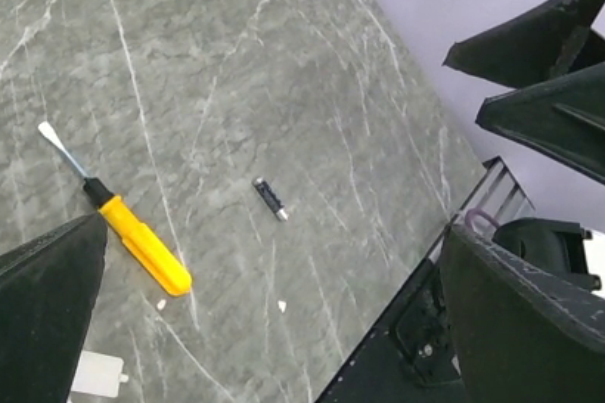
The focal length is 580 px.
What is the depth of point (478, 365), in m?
0.12
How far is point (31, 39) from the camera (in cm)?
41.2
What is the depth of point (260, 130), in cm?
52.8
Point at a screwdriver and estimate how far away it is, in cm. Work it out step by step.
Position in the image: (140, 241)
Edge pixels: (39, 128), (186, 291)
Size in the image = sqrt((186 - 39)^2 + (291 - 128)^2) = 219 px
Physical size ≈ 15.0 cm
Distance = focal length * physical size / size in the image = 580 * 15.0 / 219 = 39.7 cm
